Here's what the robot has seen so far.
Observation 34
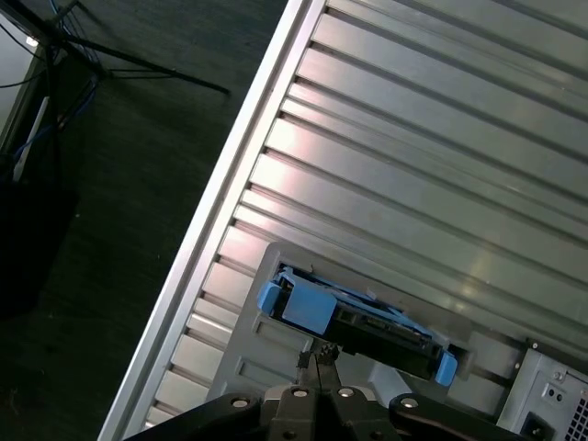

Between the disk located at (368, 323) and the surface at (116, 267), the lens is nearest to the disk located at (368, 323).
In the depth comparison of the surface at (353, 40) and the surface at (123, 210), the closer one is the surface at (353, 40).
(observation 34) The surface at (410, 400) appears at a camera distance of 11.1 centimetres.
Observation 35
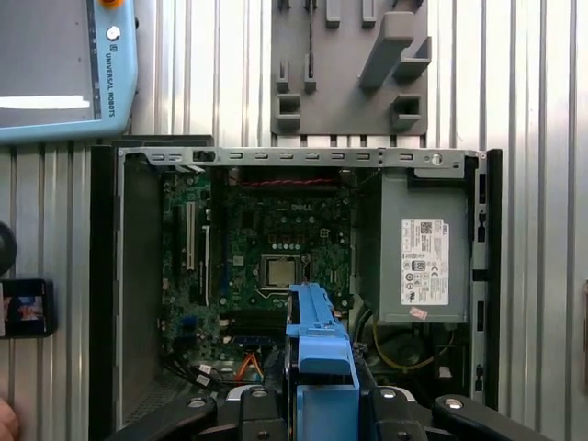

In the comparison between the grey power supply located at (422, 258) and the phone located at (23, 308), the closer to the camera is the grey power supply.
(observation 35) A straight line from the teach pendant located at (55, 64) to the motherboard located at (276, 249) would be 36.9 centimetres long.
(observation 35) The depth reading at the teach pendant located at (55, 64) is 45.9 centimetres.
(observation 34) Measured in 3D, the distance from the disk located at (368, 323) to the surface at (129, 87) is 128.3 centimetres.
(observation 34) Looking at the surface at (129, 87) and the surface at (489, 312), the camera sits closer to the surface at (489, 312).
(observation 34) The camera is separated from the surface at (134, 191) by 120.4 centimetres.
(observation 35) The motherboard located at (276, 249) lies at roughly 46.9 centimetres from the camera.
